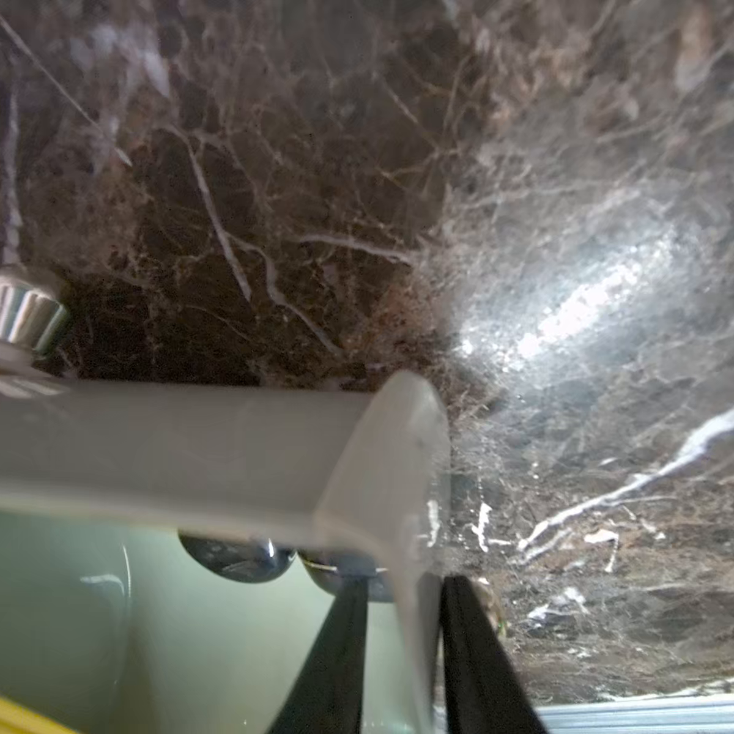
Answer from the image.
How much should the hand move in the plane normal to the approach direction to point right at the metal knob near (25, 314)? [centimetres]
Shift 13.5 centimetres left and 3.8 centimetres up.

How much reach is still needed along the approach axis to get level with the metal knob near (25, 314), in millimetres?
76 millimetres forward.

